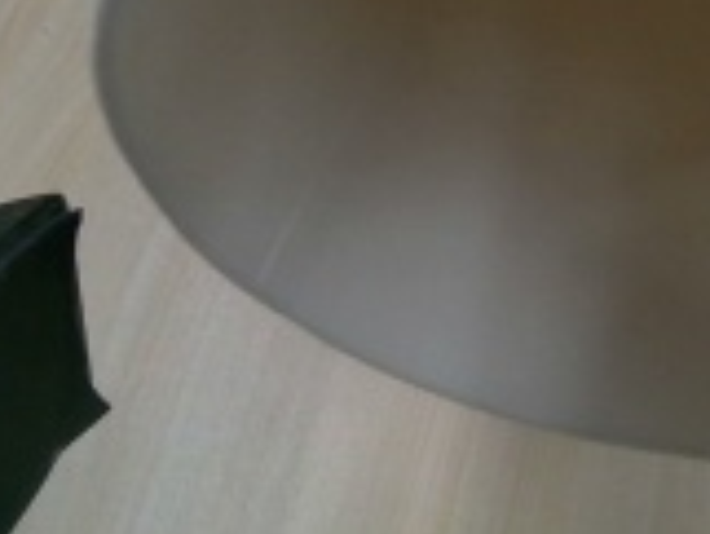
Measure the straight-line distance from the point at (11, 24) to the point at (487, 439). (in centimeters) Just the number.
16.2
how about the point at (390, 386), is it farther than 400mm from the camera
no
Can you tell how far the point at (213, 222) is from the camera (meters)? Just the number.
0.099
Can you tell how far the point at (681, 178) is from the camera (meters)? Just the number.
0.100
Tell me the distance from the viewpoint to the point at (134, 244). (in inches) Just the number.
9.0
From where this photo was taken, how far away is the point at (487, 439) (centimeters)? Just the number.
20.7
